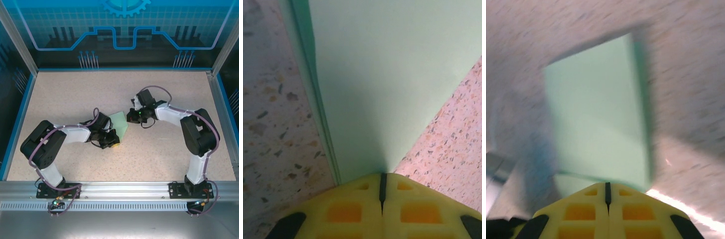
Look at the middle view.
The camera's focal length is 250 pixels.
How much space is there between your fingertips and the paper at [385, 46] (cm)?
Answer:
5.4 cm
